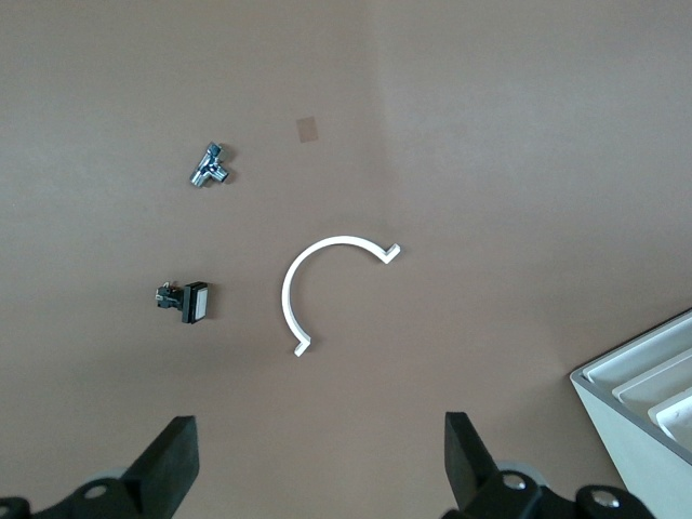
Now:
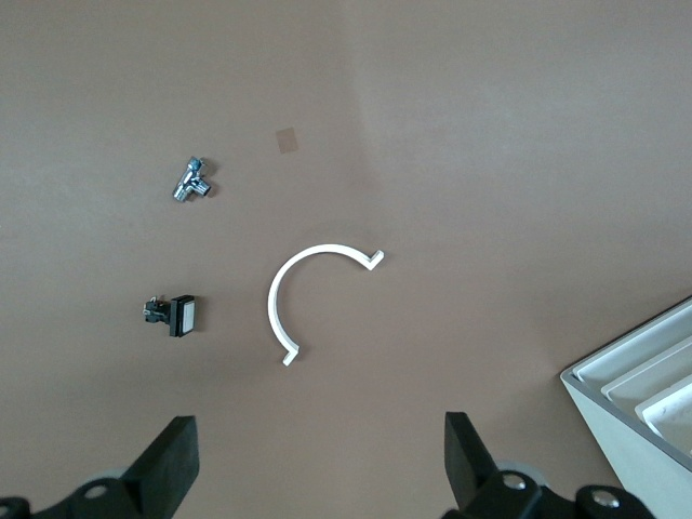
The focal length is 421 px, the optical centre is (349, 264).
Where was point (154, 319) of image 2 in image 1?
[166, 305]
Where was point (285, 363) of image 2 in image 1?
[297, 354]
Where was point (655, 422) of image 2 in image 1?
[668, 425]
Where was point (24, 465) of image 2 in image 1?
[31, 446]
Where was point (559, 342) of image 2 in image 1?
[570, 342]
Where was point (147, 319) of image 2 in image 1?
[159, 304]
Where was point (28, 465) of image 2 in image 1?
[35, 446]
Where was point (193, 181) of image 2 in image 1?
[211, 166]
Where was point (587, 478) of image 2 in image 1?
[590, 478]
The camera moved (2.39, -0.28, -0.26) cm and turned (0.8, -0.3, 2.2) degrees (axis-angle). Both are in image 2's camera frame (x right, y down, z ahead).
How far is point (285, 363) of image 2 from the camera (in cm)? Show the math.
Match in image 1: (297, 354)
Lens distortion: small
Corrected for the turn = (297, 354) rotated by (-0.8, 0.3, -2.2) degrees = (303, 362)
Parallax in x = 303 - 285 = 18 px
Pixels from centre = 303 - 349 = -46 px
Depth = (focal length * move right - pixels from centre * move ahead) / parallax = (421 * 2.39 - (-46) * (-0.26)) / 18 = (1006.19 - 11.96) / 18 = 994.23 / 18 = 55.2 cm
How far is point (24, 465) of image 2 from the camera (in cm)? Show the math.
Match in image 1: (31, 446)
Lens distortion: small
Corrected for the turn = (31, 446) rotated by (-0.8, 0.3, -2.2) degrees = (40, 464)
Parallax in x = 40 - 24 = 16 px
Pixels from centre = 40 - 349 = -309 px
Depth = (focal length * move right - pixels from centre * move ahead) / parallax = (421 * 2.39 - (-309) * (-0.26)) / 16 = (1006.19 - 80.34) / 16 = 925.85 / 16 = 57.9 cm
